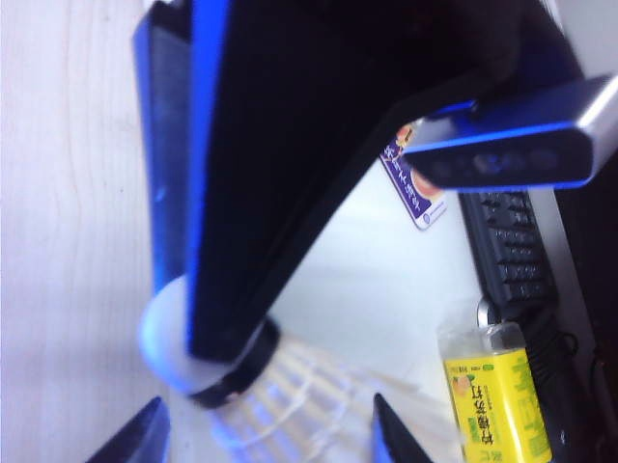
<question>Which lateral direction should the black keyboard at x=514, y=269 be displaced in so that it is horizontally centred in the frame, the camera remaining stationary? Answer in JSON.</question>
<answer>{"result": "left"}</answer>
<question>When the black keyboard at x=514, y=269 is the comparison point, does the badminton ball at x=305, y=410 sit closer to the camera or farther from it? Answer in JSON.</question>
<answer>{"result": "closer"}</answer>
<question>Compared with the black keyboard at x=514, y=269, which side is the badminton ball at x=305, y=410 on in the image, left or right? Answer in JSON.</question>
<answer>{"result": "left"}</answer>
